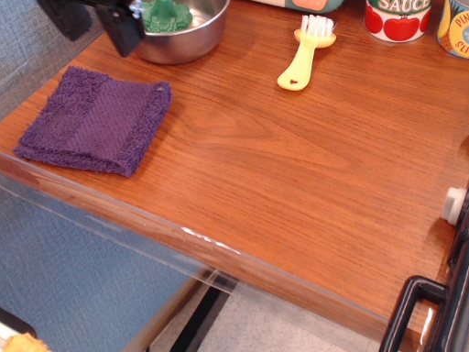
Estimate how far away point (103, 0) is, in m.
0.382
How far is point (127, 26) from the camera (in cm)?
40.9
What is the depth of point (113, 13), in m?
0.381
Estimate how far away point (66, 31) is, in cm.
43.6
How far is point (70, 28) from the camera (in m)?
0.439
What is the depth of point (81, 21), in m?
0.447
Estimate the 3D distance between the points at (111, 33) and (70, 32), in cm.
6.1
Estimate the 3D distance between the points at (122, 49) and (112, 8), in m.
0.038
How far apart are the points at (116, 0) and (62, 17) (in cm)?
7.4
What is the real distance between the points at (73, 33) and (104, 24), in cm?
6.5
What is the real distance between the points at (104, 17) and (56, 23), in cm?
6.9
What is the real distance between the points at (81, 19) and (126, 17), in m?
0.073
